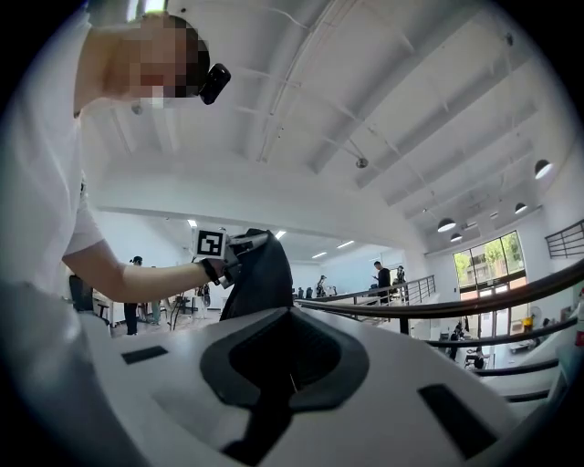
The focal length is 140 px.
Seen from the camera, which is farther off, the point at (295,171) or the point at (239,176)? the point at (295,171)
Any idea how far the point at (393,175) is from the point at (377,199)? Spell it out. ninety-four centimetres
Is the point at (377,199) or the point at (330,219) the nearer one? the point at (330,219)
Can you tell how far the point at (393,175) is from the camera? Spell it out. two hundred seventy-nine centimetres
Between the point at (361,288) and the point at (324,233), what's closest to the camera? the point at (324,233)
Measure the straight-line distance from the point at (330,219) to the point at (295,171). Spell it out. one hundred twenty centimetres
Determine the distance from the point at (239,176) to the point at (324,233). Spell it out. one hundred eighty-two centimetres
